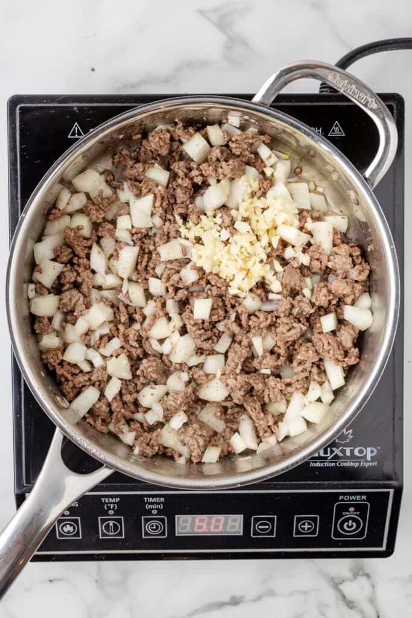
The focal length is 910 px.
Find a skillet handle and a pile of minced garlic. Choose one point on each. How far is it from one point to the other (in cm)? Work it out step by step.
Skillet handle: at (350, 92), depth ≈ 61.3 cm
Pile of minced garlic: at (249, 233), depth ≈ 66.4 cm
Difference across the image ≈ 11.3 cm
Depth difference = 66.4 - 61.3 = 5.1 cm
Distance = √(difference across the image² + depth difference²) = √(11.3² + 5.1²) = 12.4 cm
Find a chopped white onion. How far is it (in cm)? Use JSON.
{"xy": [91, 183], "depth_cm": 66.7}
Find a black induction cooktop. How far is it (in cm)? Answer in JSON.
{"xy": [253, 513], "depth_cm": 68.4}
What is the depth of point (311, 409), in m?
0.67
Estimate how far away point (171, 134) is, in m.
0.66
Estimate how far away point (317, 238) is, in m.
0.67
